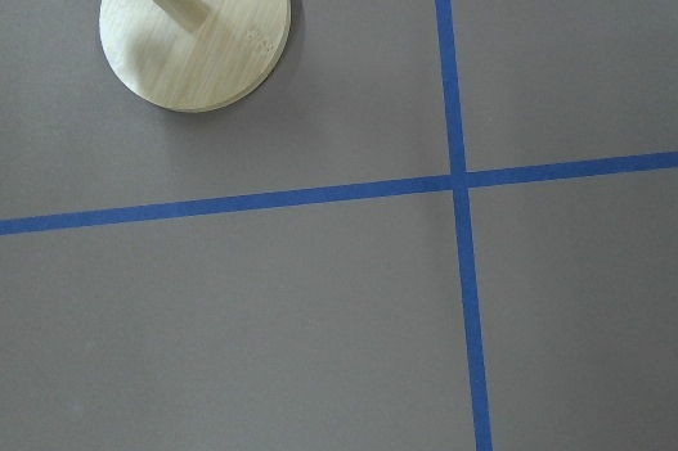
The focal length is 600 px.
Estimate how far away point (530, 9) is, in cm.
38.5
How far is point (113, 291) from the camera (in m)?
0.399
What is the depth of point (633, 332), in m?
0.370
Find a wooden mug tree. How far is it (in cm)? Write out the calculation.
Pixel: (196, 10)
Edges: (99, 19), (290, 19)
Size in pixels = 290 - 99 = 191 px
Actual size ≈ 12.9 cm
Depth = focal length · actual size / size in pixels = 600 · 12.9 / 191 = 40.5 cm
